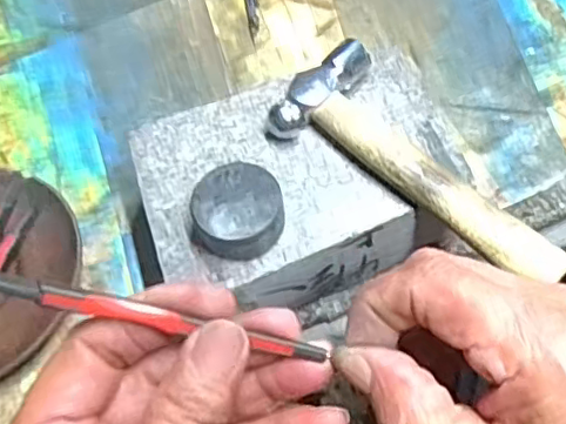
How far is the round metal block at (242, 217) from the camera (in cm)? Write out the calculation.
Opposite edges: (236, 161), (236, 261)
True size: about 4.3 cm
Size in the image = 261 - 161 = 100 px
Focal length: about 670 px
Depth = focal length * true size / size in the image = 670 * 4.3 / 100 = 28.8 cm
